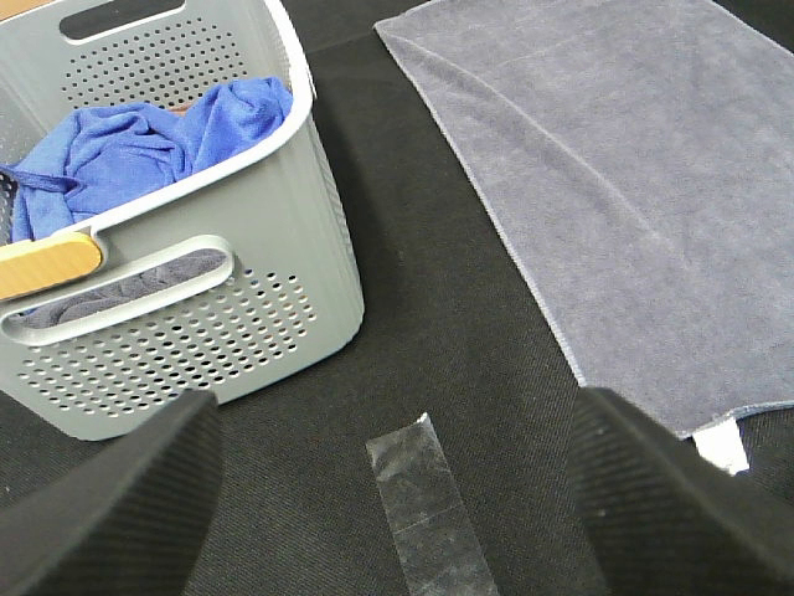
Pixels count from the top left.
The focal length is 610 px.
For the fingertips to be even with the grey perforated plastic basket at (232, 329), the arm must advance 24 cm.
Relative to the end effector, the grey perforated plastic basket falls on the left.
